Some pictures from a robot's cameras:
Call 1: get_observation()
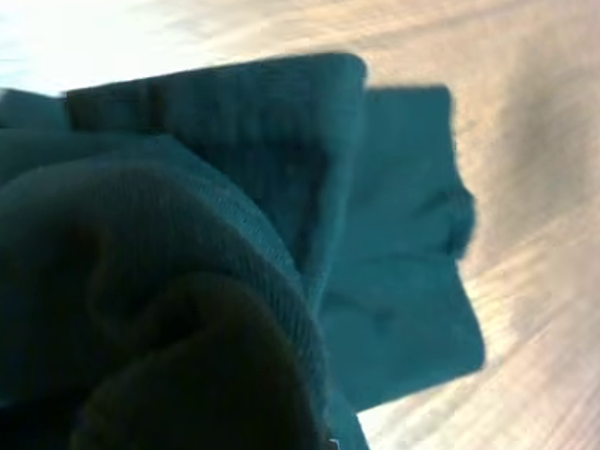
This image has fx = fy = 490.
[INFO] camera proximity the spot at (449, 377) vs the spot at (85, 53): The spot at (85, 53)
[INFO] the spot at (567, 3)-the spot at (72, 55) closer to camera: The spot at (72, 55)
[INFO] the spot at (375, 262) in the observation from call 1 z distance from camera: 37.1 cm
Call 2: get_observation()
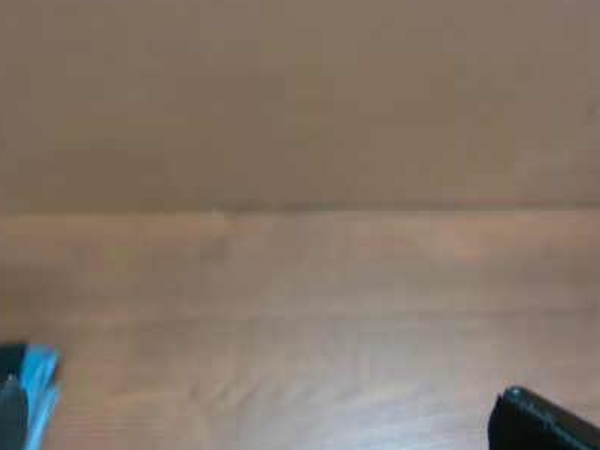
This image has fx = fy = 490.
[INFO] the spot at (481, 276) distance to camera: 65.1 cm
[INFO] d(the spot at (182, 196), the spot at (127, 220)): 8.9 cm
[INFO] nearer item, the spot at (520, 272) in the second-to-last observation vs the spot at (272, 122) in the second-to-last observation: The spot at (272, 122) in the second-to-last observation
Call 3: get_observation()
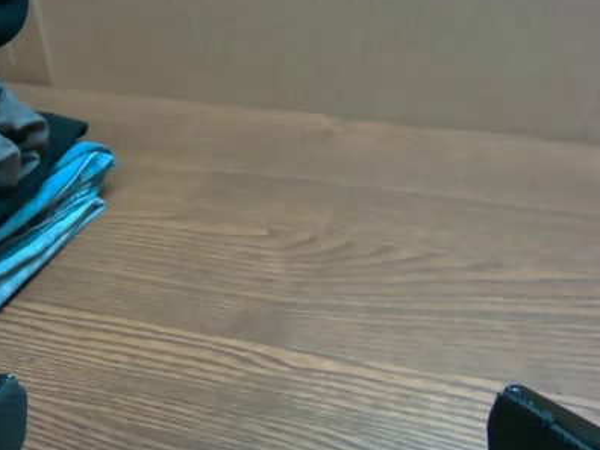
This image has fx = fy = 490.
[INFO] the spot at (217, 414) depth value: 26.8 cm
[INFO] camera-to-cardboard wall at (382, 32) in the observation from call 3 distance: 55.0 cm
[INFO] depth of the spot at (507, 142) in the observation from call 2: 62.4 cm
